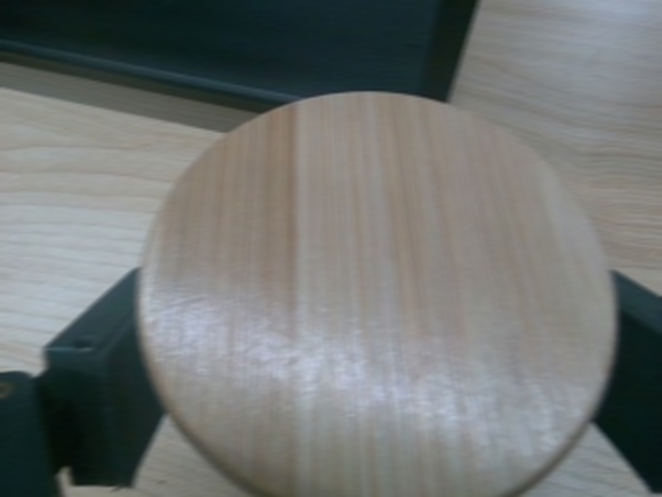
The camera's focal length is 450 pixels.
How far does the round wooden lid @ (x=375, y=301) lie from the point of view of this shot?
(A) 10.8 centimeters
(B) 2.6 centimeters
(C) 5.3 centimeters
C

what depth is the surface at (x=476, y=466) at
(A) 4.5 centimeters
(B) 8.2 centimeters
A

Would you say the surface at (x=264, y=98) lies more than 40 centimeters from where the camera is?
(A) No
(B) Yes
A

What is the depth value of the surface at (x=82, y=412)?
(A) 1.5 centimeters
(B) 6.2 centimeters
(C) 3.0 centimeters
B

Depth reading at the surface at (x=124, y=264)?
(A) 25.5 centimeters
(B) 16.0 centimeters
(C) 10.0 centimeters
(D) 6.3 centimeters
B

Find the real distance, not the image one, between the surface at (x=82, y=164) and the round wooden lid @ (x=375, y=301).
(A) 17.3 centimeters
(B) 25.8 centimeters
A

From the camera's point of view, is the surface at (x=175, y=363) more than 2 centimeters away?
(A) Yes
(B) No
A

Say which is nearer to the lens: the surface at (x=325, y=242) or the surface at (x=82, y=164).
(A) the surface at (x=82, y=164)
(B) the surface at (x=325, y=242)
B

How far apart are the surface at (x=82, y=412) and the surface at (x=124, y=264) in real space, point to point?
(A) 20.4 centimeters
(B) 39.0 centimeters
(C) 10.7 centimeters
C

